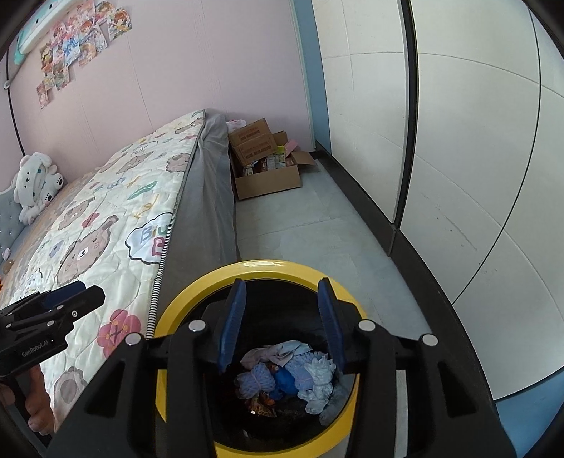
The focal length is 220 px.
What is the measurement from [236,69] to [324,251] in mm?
1344

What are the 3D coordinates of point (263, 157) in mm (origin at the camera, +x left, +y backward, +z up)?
(131, -1493, 502)

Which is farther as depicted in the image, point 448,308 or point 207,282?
point 448,308

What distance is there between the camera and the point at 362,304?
0.783m

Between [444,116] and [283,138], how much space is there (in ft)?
4.430

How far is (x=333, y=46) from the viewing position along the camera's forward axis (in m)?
0.748

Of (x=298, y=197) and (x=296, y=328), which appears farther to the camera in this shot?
(x=298, y=197)

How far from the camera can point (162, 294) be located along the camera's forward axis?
0.282 m

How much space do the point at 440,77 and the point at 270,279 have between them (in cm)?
58.7

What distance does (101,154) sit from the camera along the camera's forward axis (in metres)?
1.345

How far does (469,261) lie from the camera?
0.409 meters

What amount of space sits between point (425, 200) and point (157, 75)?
1.773 meters

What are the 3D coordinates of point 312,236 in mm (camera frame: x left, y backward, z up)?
(-153, -1115, -36)

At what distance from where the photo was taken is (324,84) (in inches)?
41.63

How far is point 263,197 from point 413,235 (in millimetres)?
1005

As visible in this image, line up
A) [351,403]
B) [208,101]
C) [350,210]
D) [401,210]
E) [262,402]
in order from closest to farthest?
[351,403], [262,402], [401,210], [350,210], [208,101]

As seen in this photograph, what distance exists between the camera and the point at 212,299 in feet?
0.982

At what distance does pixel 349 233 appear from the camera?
1.082 m

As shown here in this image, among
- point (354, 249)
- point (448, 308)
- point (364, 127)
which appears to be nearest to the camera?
point (448, 308)

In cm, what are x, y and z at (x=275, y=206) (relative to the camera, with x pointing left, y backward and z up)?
(3.7, -134.9, 13.9)

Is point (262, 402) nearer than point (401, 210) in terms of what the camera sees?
Yes

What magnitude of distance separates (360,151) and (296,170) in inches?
22.22

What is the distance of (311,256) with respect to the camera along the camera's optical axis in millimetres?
1011
